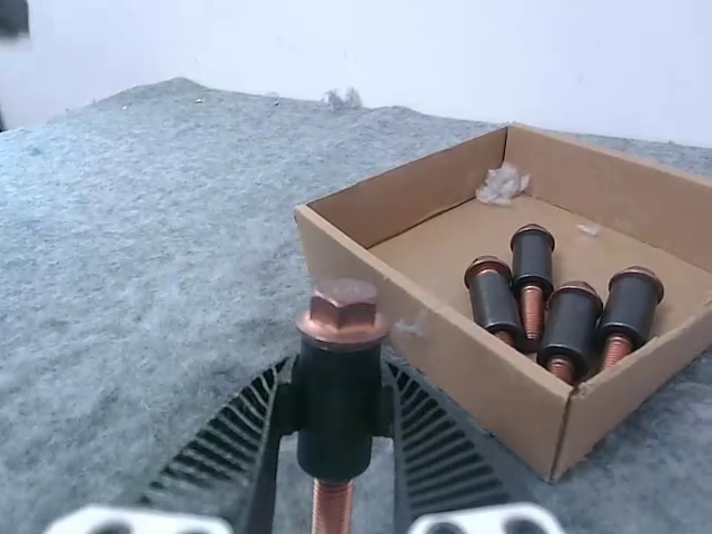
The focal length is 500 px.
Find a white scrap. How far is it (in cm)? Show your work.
Position in the image: (501, 181)
Edges: (490, 203), (515, 167)
Size in the image = sqrt((515 - 490)^2 + (203 - 167)^2) = 44 px
Actual size: about 2.7 cm
Distance from the camera = focal length * actual size / size in the image = 500 * 2.7 / 44 = 30.7 cm
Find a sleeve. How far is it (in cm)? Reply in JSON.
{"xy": [333, 423], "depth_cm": 11.2}
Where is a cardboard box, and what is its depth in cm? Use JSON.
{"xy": [445, 345], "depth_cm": 17.3}
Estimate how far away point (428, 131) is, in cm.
43.6
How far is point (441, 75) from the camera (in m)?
0.449
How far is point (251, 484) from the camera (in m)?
0.082
